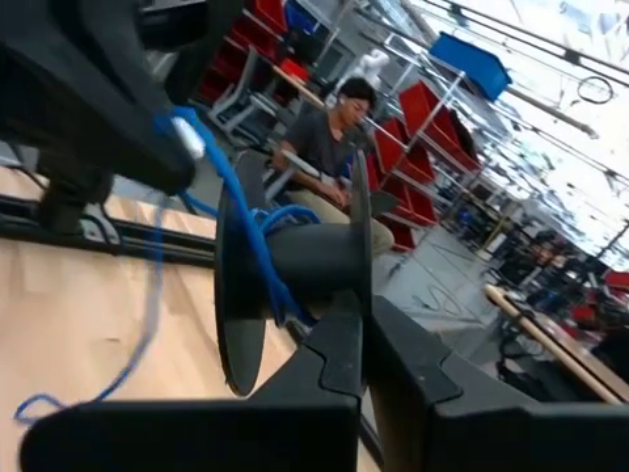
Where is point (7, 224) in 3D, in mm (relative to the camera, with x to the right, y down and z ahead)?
(-394, -14, 546)

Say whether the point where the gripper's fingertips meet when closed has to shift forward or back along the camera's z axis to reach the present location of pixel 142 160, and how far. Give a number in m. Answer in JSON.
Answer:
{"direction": "forward", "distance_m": 0.026}

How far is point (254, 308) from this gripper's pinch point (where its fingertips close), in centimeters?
3.0

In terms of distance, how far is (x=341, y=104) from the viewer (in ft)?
8.152

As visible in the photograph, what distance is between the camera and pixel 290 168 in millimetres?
2307

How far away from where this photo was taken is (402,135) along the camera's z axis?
319.1 cm

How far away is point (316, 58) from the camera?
187.08 inches

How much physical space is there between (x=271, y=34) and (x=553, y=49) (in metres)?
2.709

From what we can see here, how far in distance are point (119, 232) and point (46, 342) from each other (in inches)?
9.66

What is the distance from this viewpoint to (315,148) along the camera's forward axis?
8.031ft

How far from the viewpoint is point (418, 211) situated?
12.453ft

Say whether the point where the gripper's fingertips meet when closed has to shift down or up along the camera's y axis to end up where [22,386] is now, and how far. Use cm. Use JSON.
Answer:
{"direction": "down", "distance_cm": 12.5}

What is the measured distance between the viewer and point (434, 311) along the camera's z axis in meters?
4.023

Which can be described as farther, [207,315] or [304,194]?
[304,194]

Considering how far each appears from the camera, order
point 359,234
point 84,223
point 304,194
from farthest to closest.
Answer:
point 304,194 → point 84,223 → point 359,234

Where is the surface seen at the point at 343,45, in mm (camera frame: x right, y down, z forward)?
(365, -2355, 5219)

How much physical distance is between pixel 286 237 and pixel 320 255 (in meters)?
0.012

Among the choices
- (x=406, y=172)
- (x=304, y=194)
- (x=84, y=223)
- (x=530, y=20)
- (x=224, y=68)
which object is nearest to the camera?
(x=84, y=223)

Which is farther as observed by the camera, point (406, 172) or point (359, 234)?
point (406, 172)

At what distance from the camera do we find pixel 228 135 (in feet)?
12.217

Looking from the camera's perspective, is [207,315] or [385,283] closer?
[207,315]

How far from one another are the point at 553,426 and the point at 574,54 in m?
4.016

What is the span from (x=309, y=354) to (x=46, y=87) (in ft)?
0.392

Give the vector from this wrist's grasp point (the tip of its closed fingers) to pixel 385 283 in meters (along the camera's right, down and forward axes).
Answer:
(0.640, 0.418, 3.746)

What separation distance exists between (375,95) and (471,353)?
1.763 metres

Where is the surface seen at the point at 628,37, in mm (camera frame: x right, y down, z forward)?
(2518, -1593, 3318)

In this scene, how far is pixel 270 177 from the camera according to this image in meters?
2.423
